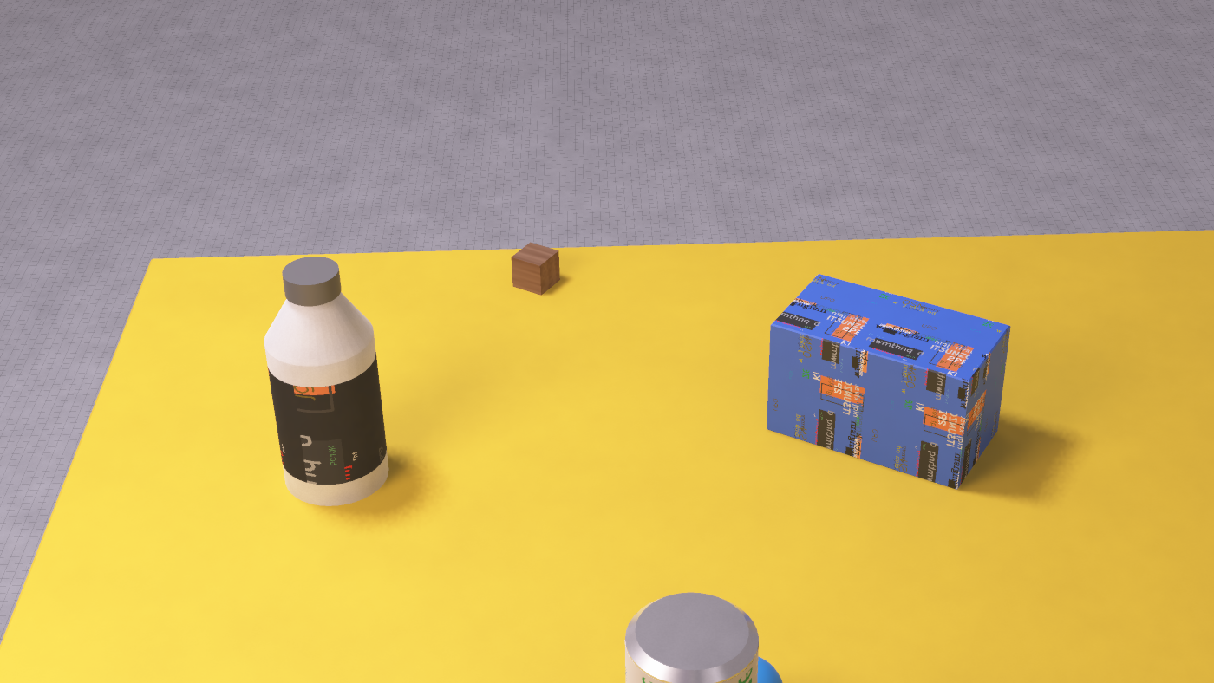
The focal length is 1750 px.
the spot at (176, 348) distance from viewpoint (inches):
44.0
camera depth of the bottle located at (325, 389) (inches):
36.9
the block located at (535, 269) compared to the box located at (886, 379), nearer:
box
